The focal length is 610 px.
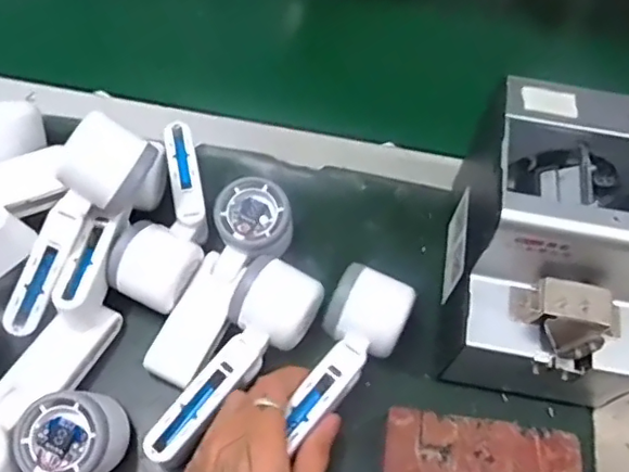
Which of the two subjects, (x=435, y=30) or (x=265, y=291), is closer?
(x=265, y=291)

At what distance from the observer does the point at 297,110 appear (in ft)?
2.936

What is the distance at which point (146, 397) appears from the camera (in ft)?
1.482

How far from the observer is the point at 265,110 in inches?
35.58

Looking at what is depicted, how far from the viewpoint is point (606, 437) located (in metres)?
0.443

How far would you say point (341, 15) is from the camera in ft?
2.648

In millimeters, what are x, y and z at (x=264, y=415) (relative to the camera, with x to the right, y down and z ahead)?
(-30, 108, 361)

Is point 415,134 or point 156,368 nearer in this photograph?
point 156,368

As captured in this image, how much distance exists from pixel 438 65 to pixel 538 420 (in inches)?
19.34

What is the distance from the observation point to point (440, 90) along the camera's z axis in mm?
806

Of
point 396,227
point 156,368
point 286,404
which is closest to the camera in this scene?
point 286,404

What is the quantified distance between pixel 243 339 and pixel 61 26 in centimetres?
61.5

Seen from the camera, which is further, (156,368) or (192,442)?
(156,368)

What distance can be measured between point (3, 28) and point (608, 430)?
2.740 ft

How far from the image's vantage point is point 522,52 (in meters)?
0.766

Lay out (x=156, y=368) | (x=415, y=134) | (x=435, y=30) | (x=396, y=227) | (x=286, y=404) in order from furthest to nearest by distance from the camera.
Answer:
(x=415, y=134) → (x=435, y=30) → (x=396, y=227) → (x=156, y=368) → (x=286, y=404)

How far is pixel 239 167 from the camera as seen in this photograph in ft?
1.749

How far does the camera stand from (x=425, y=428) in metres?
0.402

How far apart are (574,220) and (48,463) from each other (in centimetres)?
35.4

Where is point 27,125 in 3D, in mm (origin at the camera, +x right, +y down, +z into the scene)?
(-231, -88, 493)

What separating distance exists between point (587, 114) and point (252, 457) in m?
0.303

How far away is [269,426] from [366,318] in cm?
11.3

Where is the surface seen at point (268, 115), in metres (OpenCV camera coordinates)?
(-0.068, -0.176, 0.906)
